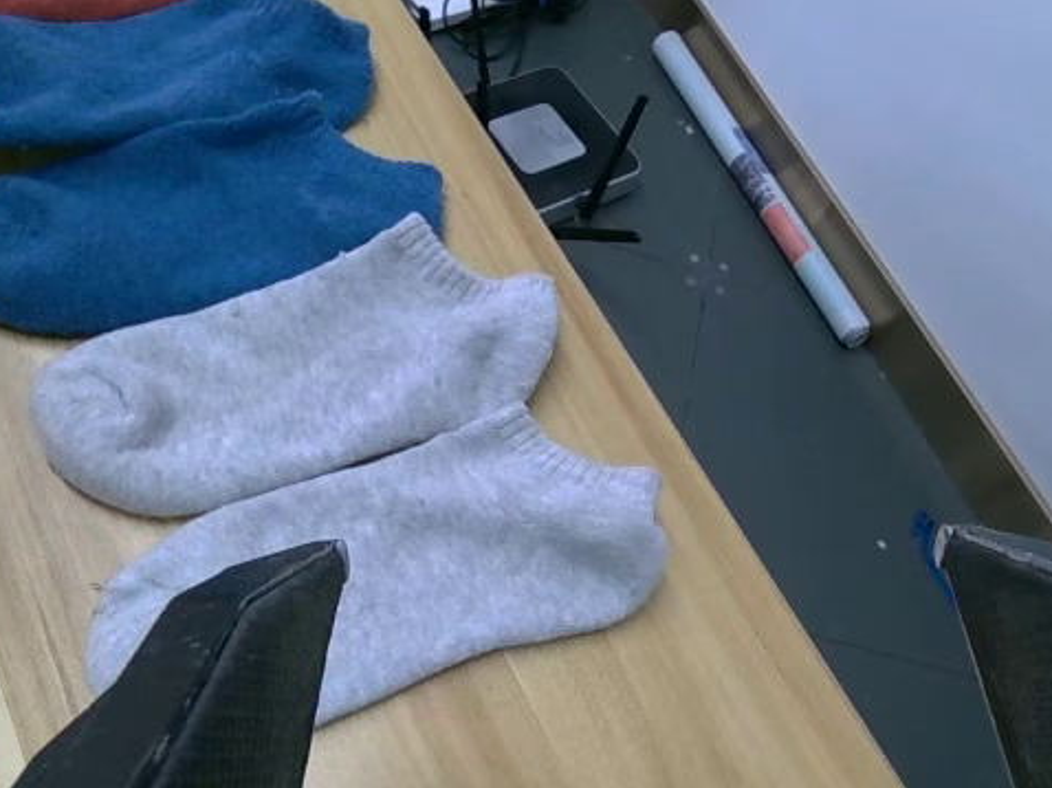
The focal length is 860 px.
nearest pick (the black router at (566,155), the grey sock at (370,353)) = the grey sock
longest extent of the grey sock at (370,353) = 19.8 centimeters
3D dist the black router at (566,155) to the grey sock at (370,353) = 92.8 centimeters
